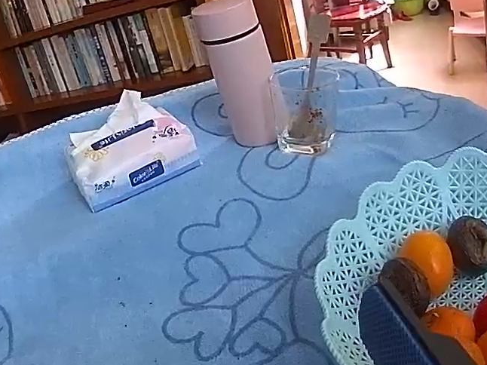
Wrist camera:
Is the tissue box at (x=142, y=146) narrower than a width of 20 centimetres? Write 1 for yes and 0 for no.
1
For horizontal centring in the photo, must the tissue box at (x=142, y=146) travel left or right?
right
